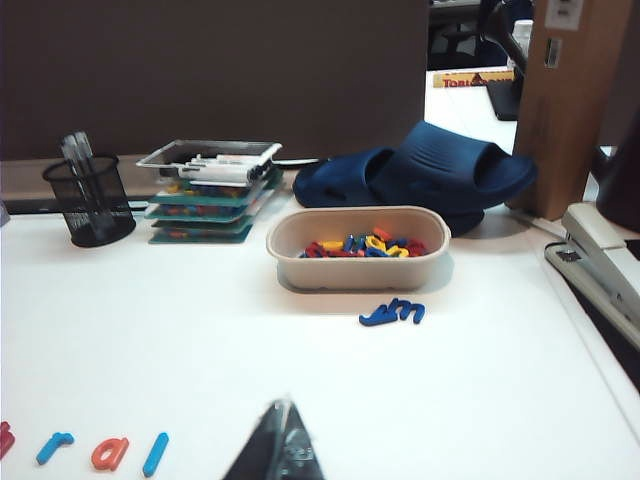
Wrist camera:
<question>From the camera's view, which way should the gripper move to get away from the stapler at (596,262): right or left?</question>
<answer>left</answer>
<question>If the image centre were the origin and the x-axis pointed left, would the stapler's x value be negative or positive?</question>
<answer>negative</answer>
